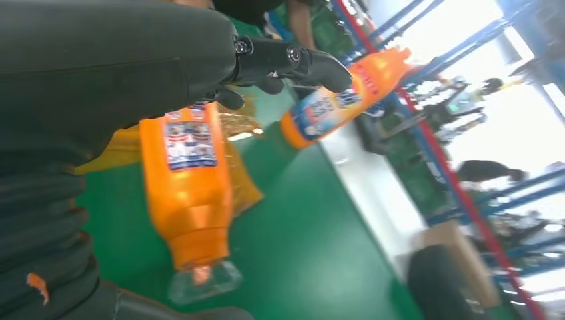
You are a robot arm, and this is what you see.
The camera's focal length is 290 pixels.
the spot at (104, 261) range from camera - 0.248 metres
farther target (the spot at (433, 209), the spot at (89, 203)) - the spot at (433, 209)
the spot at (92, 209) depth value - 0.260 metres
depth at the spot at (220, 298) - 0.316 metres
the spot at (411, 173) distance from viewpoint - 2.148 metres
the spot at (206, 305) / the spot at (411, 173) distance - 2.123 metres
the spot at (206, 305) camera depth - 0.301 metres
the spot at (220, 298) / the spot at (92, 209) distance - 0.159 metres
